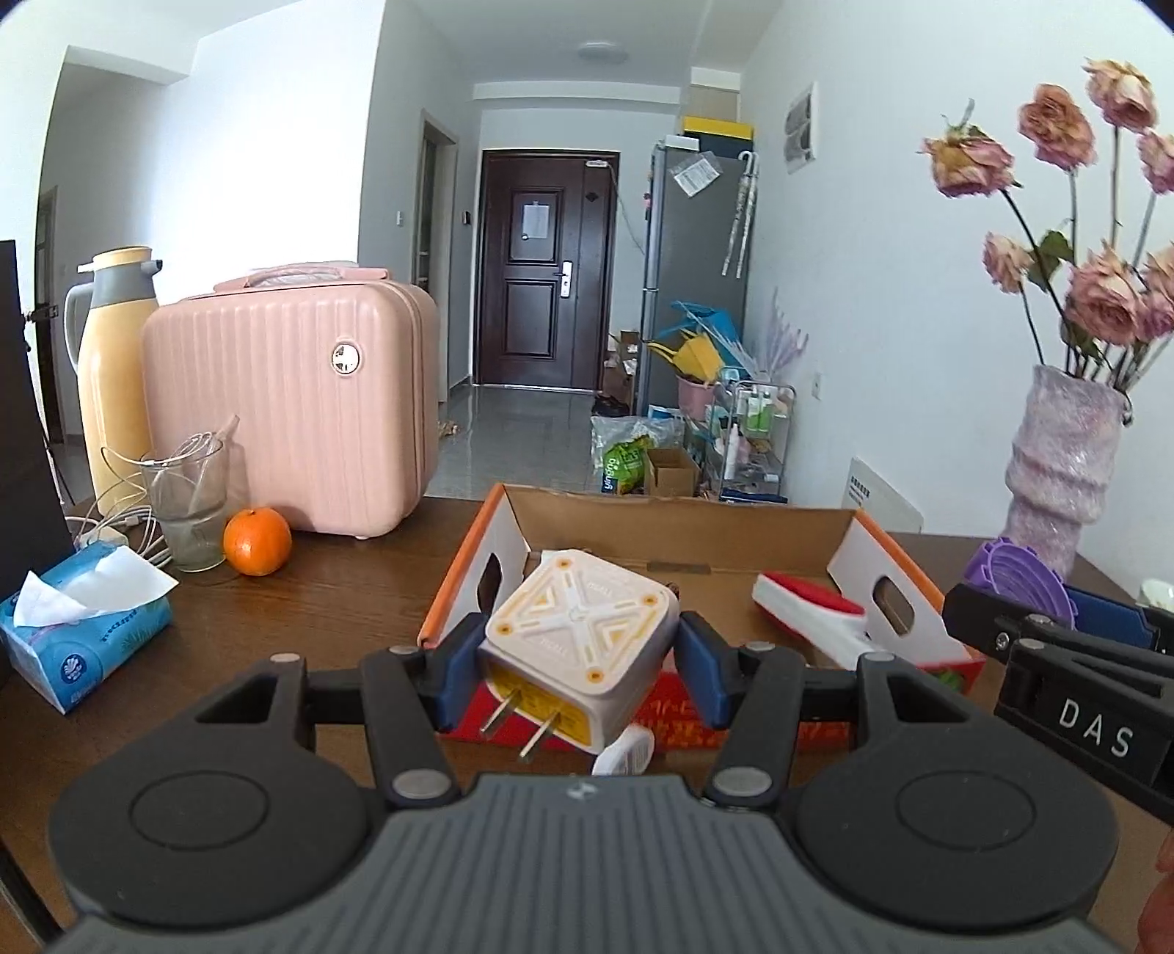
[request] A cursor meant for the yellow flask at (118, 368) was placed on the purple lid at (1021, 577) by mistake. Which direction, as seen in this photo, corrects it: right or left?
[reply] Left.
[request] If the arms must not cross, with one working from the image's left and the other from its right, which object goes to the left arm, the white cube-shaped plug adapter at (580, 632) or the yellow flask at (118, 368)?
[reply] The yellow flask.
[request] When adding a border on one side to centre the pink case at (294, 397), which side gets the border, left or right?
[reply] Left.
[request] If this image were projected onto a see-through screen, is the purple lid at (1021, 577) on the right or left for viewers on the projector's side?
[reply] Right.
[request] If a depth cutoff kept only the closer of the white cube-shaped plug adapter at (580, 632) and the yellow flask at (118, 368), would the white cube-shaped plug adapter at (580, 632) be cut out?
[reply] No.
